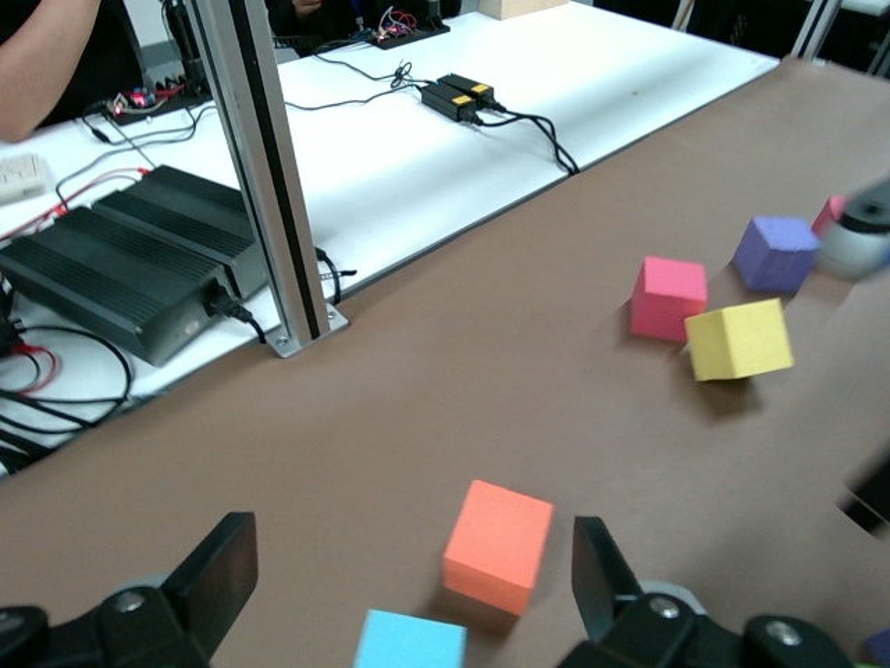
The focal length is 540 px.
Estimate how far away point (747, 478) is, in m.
0.46
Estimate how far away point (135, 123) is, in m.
0.96
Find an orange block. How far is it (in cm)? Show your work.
Position in the image: (498, 536)
Endpoints: (478, 600), (514, 493)
Apparent size = √((514 − 478)² + (600 − 493)²) = 113 px
Physical size ≈ 8.1 cm
Distance from the camera = focal length × physical size / apparent size = 540 × 8.1 / 113 = 38.7 cm
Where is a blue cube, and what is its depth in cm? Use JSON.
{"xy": [773, 258], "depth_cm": 59.3}
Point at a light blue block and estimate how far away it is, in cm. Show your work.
Position in the image: (397, 640)
Endpoints: (362, 638), (465, 638)
Apparent size = 465 − 362 = 103 px
Physical size ≈ 6.2 cm
Distance from the camera = focal length × physical size / apparent size = 540 × 6.2 / 103 = 32.5 cm
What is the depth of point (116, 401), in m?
0.52
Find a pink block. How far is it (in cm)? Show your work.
Position in the image: (672, 285)
Endpoints: (662, 338), (676, 260)
Apparent size = √((676 − 662)² + (338 − 260)²) = 79 px
Physical size ≈ 8.3 cm
Distance from the camera = focal length × physical size / apparent size = 540 × 8.3 / 79 = 56.7 cm
